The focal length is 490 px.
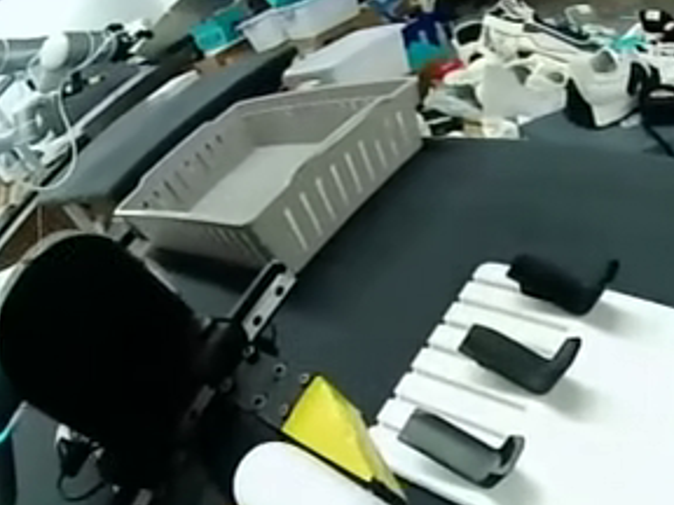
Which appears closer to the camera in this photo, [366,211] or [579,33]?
[366,211]

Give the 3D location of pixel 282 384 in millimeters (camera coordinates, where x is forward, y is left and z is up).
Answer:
(151, 18, -40)

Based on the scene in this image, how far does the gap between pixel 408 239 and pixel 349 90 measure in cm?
24.7

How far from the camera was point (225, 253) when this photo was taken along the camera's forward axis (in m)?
0.493

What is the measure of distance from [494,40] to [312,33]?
4.989ft

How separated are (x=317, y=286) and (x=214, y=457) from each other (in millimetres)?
272

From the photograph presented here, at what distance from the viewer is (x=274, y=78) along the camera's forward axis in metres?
1.434

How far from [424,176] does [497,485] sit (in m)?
0.327

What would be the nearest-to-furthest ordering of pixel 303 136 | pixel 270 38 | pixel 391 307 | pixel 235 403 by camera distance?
pixel 235 403 < pixel 391 307 < pixel 303 136 < pixel 270 38

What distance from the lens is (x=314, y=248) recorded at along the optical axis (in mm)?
451

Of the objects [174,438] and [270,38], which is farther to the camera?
[270,38]

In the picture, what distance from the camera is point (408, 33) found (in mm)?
3103

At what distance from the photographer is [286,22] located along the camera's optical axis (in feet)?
8.252

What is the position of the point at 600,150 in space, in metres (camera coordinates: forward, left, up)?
(0.409, -0.232, 0.108)

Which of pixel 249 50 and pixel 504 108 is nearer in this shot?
pixel 504 108

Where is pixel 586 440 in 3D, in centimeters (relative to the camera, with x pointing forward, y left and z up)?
(21.1, -12.4, -9.1)

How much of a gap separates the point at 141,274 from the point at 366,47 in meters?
1.702

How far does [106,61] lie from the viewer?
129.1cm

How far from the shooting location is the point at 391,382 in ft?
1.000

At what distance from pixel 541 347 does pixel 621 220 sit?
13.9cm

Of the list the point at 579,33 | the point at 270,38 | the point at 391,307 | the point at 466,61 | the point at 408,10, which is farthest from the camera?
the point at 408,10

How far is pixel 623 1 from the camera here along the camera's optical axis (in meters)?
3.106

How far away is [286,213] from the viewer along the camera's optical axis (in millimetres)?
417
